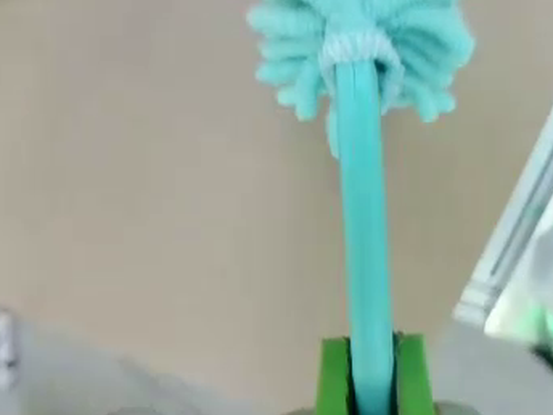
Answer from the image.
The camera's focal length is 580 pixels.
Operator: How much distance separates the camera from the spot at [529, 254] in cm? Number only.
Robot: 59.0
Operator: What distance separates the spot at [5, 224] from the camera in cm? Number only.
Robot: 50.2
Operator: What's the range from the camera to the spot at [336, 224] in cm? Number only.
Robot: 46.1
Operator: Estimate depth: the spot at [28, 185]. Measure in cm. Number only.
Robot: 48.3
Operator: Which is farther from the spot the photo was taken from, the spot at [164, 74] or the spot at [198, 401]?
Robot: spot at [198, 401]
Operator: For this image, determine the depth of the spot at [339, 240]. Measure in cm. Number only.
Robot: 46.5
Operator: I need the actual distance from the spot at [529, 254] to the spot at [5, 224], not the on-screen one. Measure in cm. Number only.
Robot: 53.2
